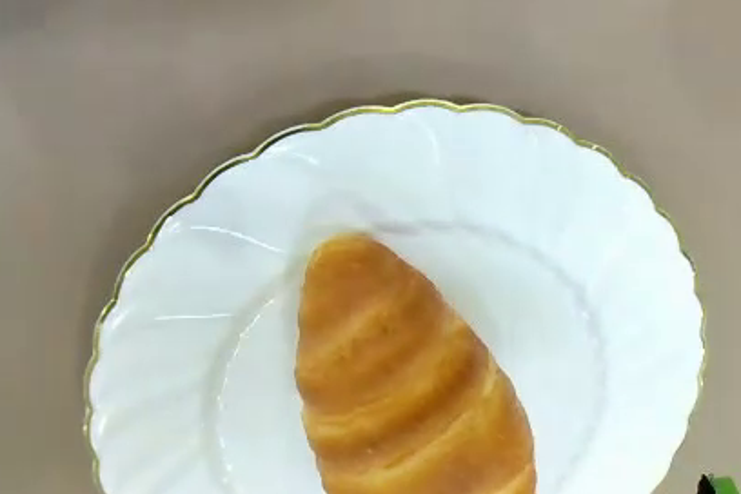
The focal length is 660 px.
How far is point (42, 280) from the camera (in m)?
0.174
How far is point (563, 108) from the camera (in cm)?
19.9
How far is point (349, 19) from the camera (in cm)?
16.9
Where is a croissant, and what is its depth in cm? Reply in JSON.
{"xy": [411, 402], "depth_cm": 18.5}
